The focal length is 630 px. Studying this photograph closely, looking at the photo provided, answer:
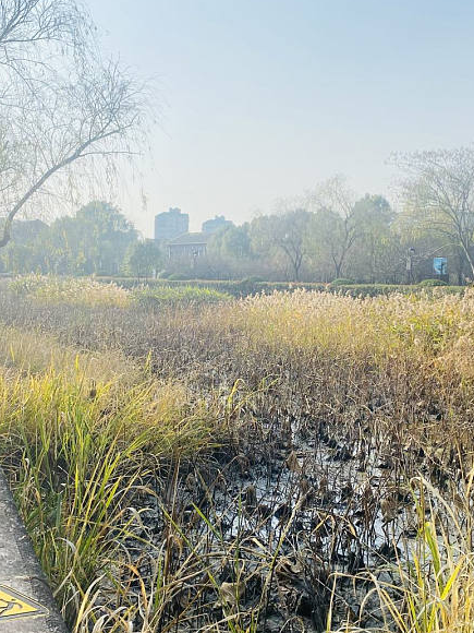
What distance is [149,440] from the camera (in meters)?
4.48

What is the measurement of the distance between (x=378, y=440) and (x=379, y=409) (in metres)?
0.63

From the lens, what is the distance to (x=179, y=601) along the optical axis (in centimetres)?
265

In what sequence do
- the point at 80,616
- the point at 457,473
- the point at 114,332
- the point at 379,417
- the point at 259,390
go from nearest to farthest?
the point at 80,616
the point at 457,473
the point at 379,417
the point at 259,390
the point at 114,332

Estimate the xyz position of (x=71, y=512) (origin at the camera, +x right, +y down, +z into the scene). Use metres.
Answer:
(-0.85, 1.02, 3.27)

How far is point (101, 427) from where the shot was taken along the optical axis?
15.0 feet

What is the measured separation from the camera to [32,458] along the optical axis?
4148 mm

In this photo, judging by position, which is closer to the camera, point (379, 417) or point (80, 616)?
point (80, 616)

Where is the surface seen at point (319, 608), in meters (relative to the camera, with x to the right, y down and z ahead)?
(0.36, 1.27, 2.65)

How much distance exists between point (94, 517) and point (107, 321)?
340 inches

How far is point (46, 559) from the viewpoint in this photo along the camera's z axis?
2.82 m

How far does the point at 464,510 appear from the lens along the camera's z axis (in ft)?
10.1

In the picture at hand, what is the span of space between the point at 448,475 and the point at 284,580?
1.79m

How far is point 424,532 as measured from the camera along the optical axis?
243cm

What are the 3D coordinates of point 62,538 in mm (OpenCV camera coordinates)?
(-782, 1002, 2834)

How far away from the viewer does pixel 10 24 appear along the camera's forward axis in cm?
844

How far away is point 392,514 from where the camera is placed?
345 centimetres

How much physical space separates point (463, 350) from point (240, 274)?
3993 cm

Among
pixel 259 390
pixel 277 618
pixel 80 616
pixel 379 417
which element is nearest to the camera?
pixel 80 616

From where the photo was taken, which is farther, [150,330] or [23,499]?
[150,330]

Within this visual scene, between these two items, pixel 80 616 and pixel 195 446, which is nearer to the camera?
pixel 80 616

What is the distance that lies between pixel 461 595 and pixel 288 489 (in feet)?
6.08

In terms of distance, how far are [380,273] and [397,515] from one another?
36.3m
